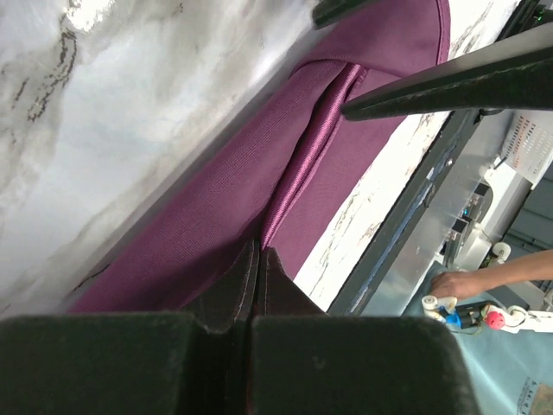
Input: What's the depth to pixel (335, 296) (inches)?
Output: It's 13.1 in away.
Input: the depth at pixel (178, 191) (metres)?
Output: Its depth is about 0.116 m.
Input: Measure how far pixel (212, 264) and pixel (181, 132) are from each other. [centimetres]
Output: The distance is about 5.6 cm.
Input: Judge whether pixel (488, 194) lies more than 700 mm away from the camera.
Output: yep
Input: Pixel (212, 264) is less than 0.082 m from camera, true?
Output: nope
